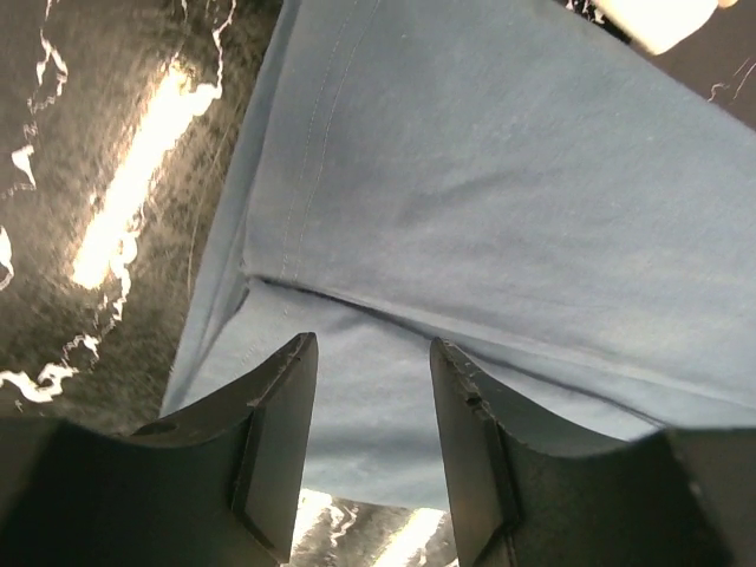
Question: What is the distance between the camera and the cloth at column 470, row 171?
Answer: 18.7 cm.

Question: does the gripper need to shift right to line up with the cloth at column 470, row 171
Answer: Yep.

